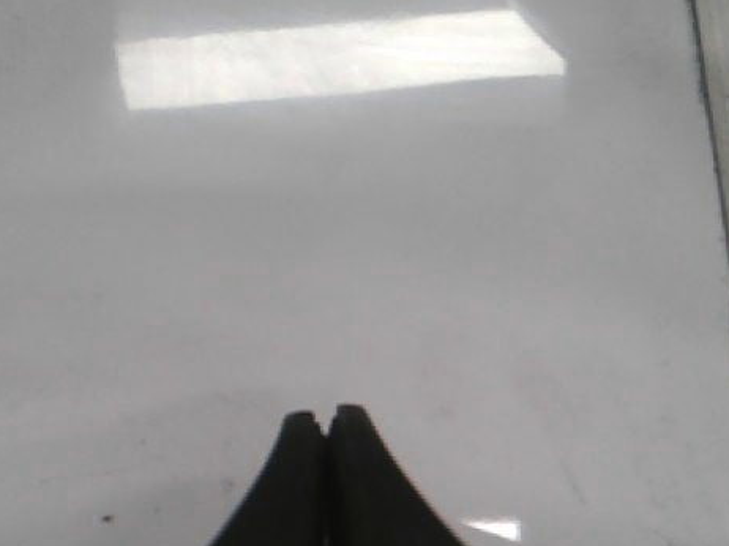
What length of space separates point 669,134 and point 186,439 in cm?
12.0

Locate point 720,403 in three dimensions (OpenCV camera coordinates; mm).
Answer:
(72, 26, 161)

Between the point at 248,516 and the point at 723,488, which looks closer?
the point at 248,516

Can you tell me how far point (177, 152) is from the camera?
16.4cm

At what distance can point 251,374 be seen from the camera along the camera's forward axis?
15.7 centimetres

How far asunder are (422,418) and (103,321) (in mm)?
68

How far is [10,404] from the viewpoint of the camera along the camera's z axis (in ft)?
0.503

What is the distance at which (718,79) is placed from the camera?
0.565 ft

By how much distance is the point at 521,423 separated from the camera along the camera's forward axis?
0.159 meters

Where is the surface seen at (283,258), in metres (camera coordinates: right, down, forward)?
(-0.017, -0.003, 0.162)

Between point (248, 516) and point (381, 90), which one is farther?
point (381, 90)

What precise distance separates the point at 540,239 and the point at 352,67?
2.18 inches

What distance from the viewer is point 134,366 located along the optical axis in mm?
156

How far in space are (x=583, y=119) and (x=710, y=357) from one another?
0.056 m

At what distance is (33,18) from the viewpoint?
0.548ft

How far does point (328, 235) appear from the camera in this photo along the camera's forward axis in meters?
0.163

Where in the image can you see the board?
(289, 243)
